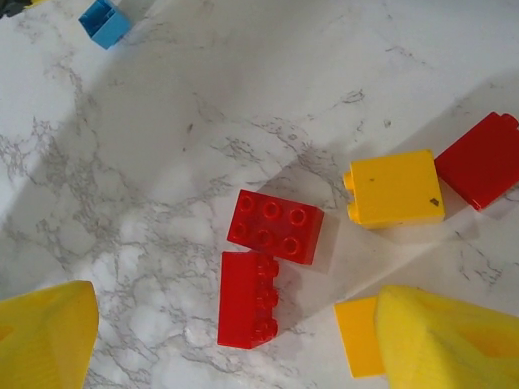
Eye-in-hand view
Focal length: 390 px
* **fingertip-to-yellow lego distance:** 12.2 cm
